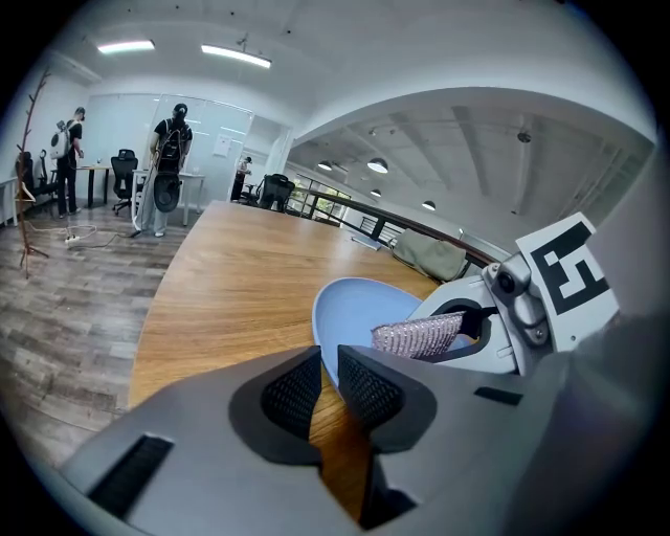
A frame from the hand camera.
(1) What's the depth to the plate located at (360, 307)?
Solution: 23.5 cm
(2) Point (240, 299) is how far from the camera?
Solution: 17.0 cm
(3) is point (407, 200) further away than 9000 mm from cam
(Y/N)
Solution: N
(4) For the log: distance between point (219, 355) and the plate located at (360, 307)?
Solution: 18.9 cm
